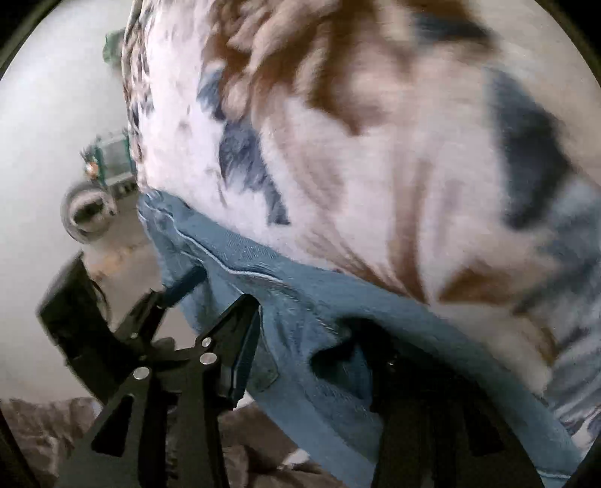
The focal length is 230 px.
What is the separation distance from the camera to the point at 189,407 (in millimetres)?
54

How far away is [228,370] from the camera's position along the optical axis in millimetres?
74

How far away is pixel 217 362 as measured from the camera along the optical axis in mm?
75
